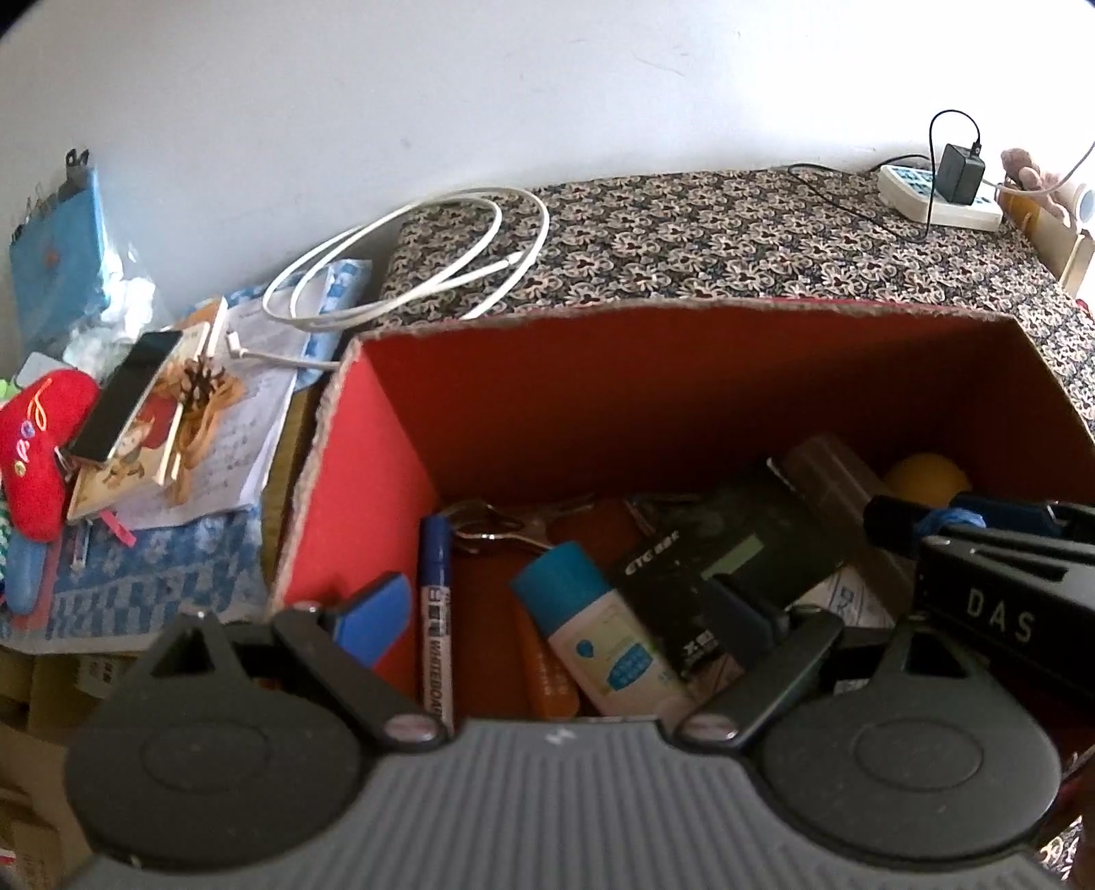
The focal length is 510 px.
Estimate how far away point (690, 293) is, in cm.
36.4
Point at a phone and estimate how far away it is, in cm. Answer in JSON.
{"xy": [127, 398], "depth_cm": 34.1}
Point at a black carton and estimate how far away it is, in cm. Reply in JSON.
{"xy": [719, 555], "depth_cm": 20.1}
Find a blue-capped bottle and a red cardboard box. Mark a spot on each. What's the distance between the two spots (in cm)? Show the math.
Blue-capped bottle: at (603, 637), depth: about 19.6 cm
Red cardboard box: at (685, 312), depth: about 16.6 cm
Gap across the image: about 12.5 cm
Depth gap = 19.6 - 16.6 = 3.0 cm
Distance = sqrt(gap across the image^2 + depth gap^2) = sqrt(12.5^2 + 3.0^2) = 12.9 cm
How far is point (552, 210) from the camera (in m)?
0.46
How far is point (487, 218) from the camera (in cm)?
46.3
